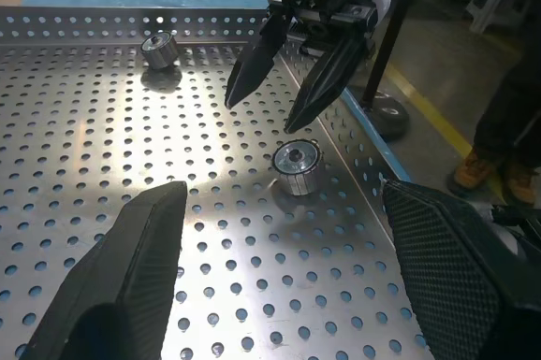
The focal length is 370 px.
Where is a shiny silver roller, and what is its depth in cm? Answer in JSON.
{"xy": [160, 47], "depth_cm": 35.5}
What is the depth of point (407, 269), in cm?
9.0
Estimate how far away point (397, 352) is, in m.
0.182
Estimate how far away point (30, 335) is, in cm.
17.6
